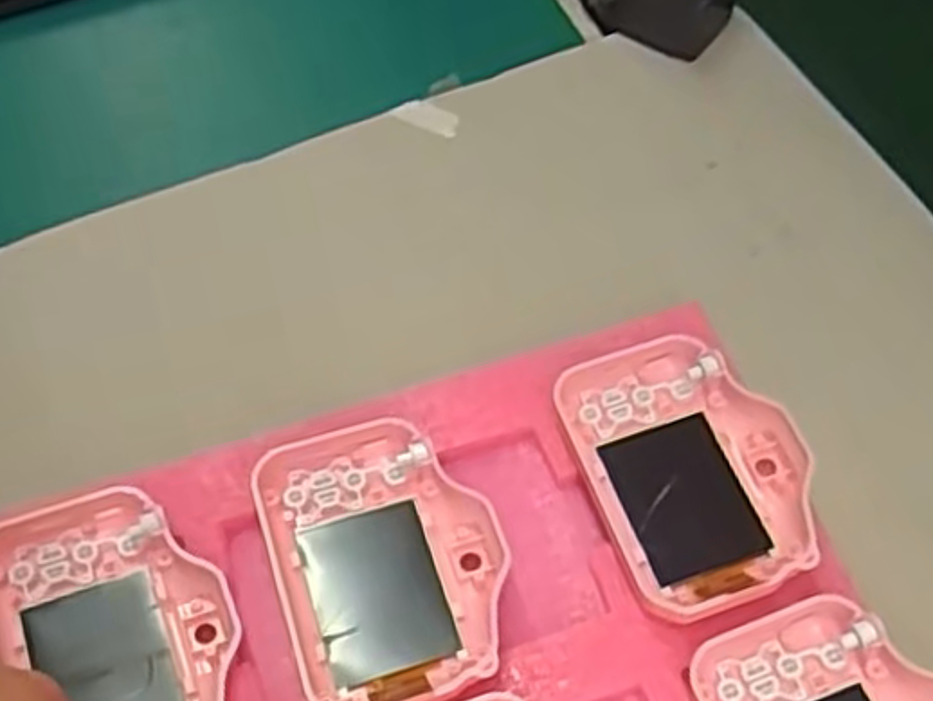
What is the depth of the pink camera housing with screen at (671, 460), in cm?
32.6
